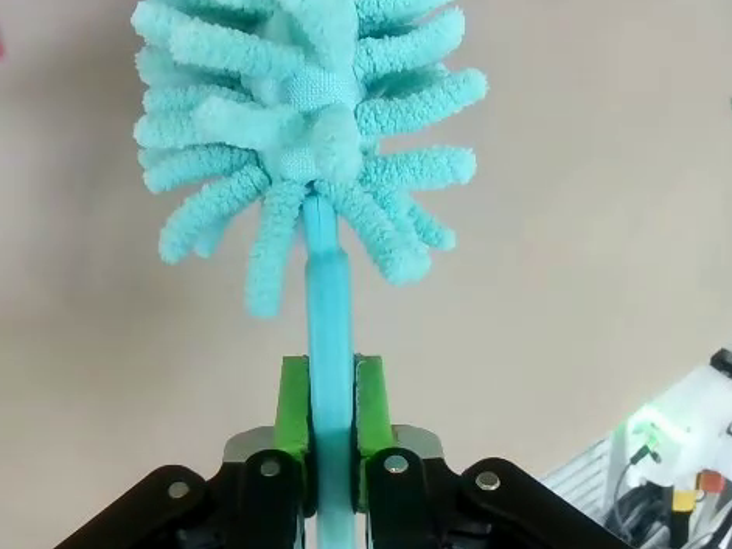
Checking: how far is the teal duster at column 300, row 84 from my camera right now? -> Depth: 4.1 inches.
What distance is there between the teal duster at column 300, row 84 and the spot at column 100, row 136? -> About 5.7 inches apart.
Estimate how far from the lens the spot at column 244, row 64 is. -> Maybe 3.9 inches.
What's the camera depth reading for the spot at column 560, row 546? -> Roughly 3.5 inches.
